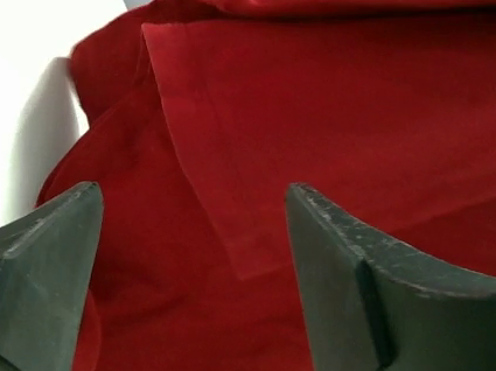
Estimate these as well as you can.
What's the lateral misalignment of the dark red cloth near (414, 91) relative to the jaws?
right 11.0 centimeters

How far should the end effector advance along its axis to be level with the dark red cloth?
8.1 centimeters

